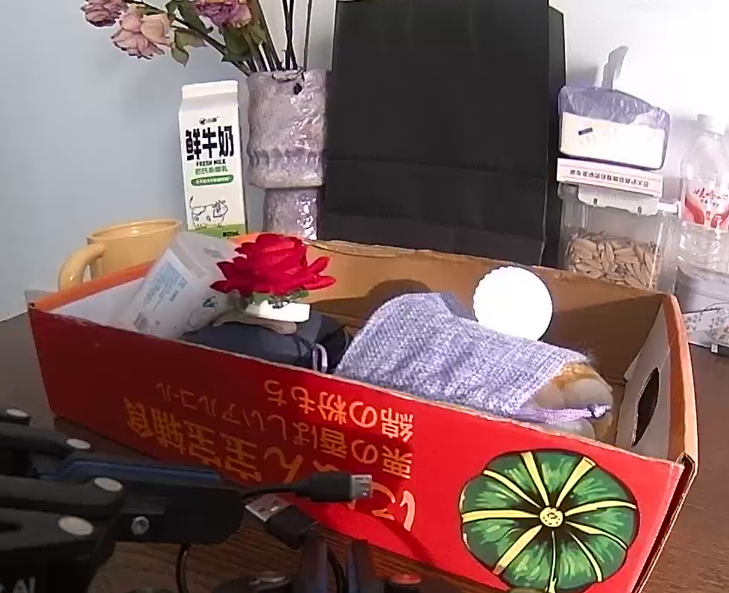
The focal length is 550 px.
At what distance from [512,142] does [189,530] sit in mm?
485

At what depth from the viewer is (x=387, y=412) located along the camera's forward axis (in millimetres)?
176

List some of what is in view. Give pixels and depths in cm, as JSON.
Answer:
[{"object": "milk carton", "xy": [208, 159], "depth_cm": 64.4}, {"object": "vase", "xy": [285, 145], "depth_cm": 64.3}]

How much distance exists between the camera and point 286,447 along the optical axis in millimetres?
203

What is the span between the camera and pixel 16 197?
3.846 ft

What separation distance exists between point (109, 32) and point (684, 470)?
1109 mm

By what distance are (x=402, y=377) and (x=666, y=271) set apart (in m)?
0.407

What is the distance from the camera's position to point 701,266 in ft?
1.647

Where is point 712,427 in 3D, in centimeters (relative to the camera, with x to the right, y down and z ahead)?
(22.9, 7.2, 30.4)

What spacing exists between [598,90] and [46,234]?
1.156 meters

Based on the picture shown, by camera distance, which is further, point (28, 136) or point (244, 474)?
point (28, 136)

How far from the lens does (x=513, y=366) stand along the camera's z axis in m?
0.208

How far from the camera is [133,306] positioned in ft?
1.018

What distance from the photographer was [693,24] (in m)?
0.493

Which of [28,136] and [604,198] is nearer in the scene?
[604,198]

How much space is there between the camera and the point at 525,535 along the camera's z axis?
6.42 inches

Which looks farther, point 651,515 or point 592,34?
point 592,34

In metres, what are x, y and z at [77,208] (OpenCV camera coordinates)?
(-0.596, -0.213, 1.057)
